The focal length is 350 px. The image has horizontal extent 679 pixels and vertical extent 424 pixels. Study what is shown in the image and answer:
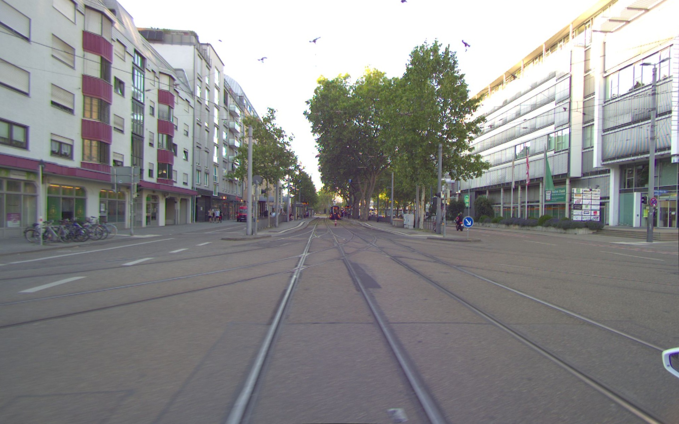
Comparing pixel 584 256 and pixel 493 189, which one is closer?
pixel 584 256

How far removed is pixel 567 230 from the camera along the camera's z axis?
1309 inches

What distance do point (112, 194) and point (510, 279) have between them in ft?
93.3

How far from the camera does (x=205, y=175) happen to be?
161 ft

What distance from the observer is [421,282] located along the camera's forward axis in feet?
25.8

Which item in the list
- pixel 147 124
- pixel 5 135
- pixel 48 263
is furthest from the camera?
pixel 147 124

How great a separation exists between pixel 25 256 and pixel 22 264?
2.32m

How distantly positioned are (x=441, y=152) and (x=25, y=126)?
1046 inches

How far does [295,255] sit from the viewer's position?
12182 millimetres

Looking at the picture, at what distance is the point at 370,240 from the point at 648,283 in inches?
505

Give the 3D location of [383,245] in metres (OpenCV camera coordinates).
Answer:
(1.94, 1.42, 16.49)

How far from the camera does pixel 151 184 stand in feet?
101

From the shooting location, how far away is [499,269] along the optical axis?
33.2 ft

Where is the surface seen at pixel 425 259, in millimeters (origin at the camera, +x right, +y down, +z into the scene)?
(2864, 1485, 11984)

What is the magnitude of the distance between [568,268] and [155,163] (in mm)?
34287

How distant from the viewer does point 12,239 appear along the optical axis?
15.5 metres

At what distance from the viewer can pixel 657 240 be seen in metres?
25.6

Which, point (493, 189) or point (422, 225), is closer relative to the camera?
point (422, 225)

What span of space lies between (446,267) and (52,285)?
373 inches

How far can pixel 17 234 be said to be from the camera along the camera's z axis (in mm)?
18116

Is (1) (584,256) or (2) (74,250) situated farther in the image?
(1) (584,256)

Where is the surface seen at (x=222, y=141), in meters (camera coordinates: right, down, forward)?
(-19.52, -11.47, 56.66)

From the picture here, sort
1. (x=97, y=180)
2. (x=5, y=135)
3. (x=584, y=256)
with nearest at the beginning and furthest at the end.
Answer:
(x=584, y=256), (x=5, y=135), (x=97, y=180)
